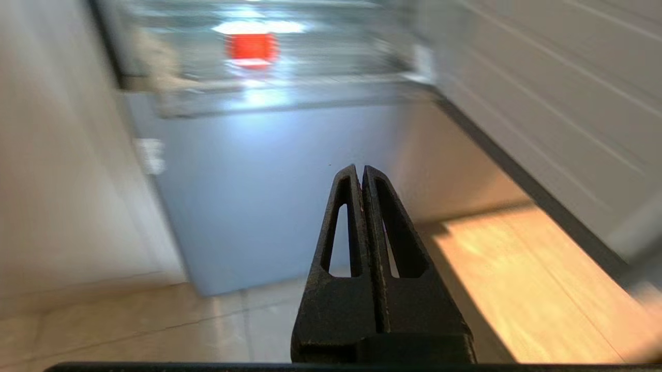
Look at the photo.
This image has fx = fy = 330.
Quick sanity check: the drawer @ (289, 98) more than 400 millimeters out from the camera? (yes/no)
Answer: yes
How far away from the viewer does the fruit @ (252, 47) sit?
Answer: 615 millimeters
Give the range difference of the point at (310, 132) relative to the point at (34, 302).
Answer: -226 millimeters
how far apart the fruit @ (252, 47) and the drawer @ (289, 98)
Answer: 139 millimeters
